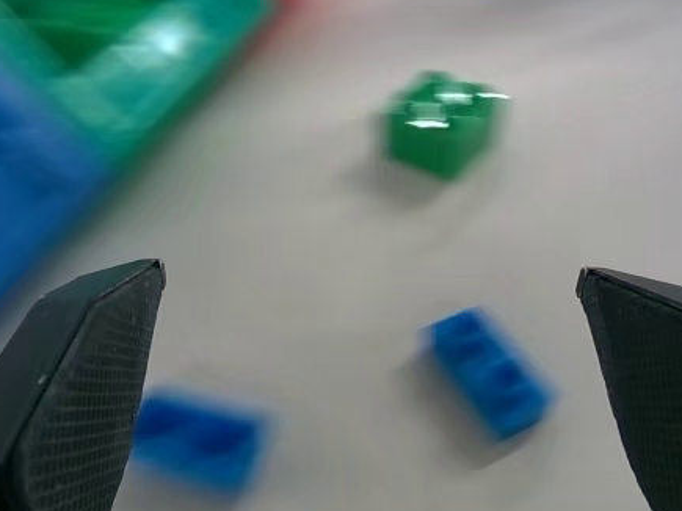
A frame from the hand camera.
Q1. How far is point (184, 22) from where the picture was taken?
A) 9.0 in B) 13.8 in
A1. A)

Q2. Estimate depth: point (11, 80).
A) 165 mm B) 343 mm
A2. A)

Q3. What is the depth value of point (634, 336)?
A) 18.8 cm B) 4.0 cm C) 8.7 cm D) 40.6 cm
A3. C)

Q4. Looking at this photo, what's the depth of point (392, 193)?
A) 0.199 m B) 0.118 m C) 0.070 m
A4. A)

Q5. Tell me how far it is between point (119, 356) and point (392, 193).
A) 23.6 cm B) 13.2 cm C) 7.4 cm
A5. B)

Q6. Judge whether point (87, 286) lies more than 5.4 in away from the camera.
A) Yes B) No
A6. B)

